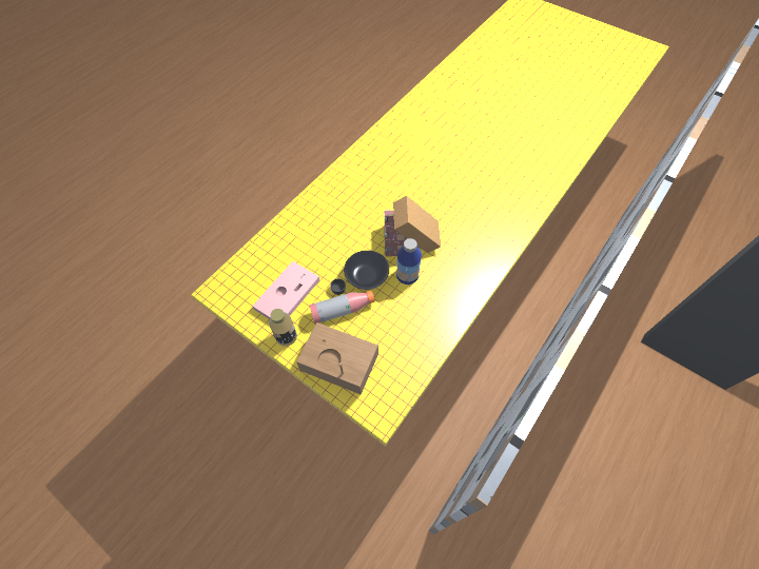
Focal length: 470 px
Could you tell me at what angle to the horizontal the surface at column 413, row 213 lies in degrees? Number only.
49
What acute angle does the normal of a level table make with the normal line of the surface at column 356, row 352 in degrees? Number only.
0
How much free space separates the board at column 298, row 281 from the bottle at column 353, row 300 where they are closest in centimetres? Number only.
3.4
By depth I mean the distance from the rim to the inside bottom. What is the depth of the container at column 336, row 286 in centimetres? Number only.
1.6
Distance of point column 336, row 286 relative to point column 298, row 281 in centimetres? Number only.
9.5
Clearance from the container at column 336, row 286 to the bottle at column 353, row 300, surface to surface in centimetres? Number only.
1.8
